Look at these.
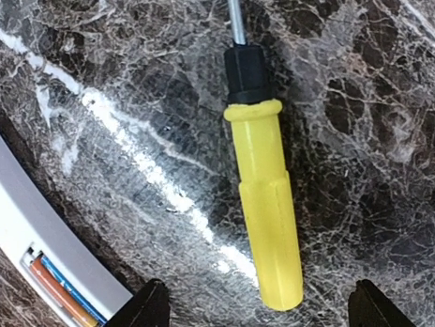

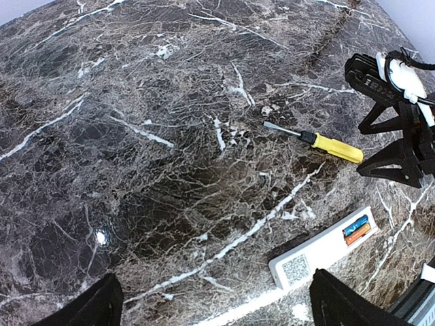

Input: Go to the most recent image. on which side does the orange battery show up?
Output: right
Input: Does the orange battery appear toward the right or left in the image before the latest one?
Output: left
